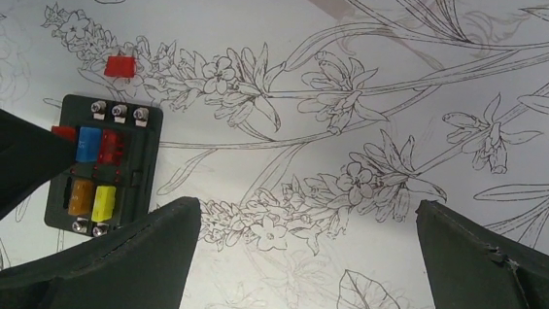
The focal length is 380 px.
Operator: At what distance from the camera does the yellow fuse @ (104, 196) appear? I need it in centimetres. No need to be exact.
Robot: 21 cm
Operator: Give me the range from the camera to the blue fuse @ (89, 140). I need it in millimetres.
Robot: 208 mm
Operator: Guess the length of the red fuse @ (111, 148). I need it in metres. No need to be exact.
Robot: 0.02 m
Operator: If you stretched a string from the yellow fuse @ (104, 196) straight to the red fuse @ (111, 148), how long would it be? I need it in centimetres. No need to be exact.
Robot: 3 cm
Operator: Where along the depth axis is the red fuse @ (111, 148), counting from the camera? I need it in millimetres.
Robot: 212 mm
